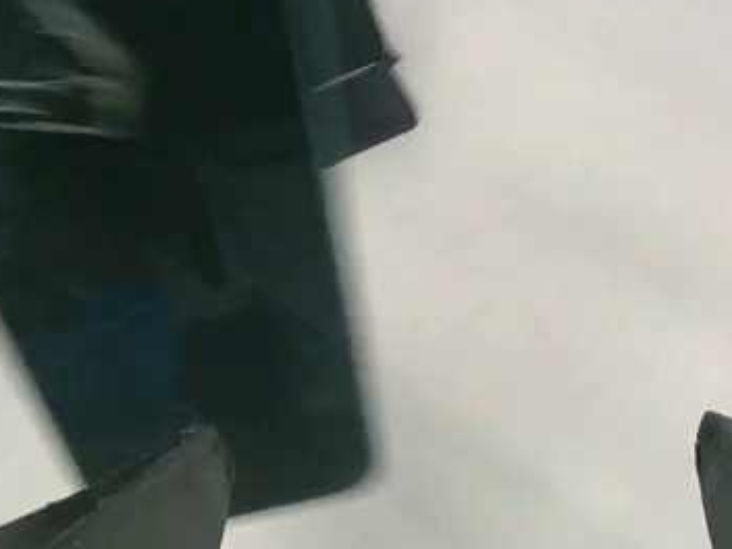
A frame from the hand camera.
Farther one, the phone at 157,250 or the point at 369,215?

point at 369,215

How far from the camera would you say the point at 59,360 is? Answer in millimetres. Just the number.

173

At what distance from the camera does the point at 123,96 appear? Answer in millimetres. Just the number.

143

